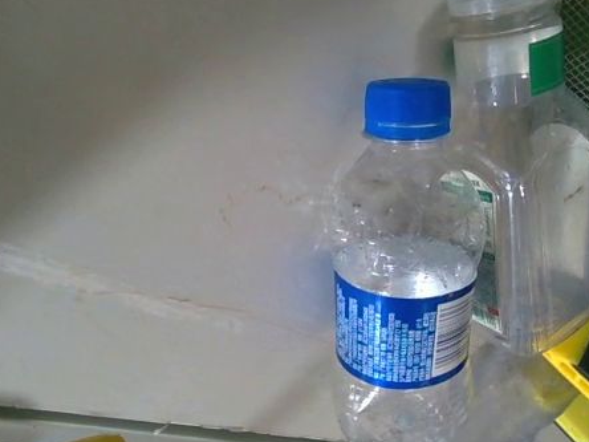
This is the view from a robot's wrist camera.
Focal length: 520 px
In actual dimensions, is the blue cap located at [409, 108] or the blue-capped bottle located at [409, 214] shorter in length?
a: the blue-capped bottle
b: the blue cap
b

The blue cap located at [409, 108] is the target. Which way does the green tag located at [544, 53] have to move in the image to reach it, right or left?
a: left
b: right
a

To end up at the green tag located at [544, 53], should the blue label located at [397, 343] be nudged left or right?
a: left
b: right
b

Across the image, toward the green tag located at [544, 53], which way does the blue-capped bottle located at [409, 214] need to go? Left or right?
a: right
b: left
a

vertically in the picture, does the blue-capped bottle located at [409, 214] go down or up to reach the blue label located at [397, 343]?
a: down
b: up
a

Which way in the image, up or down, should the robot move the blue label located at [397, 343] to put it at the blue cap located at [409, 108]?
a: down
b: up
b

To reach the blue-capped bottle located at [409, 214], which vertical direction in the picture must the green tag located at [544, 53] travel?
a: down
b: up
a

